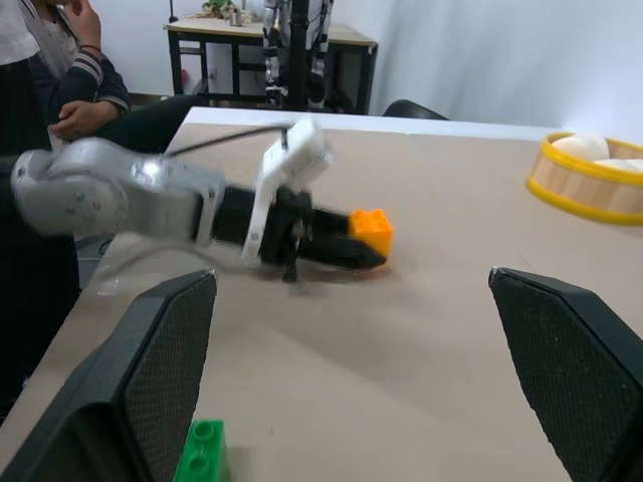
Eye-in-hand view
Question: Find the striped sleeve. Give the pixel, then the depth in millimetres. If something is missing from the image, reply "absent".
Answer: (91, 84), 1041 mm

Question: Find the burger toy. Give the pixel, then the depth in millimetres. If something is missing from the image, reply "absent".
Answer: absent

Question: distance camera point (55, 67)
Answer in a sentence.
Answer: Looking through the camera, point (55, 67) is about 1016 mm away.

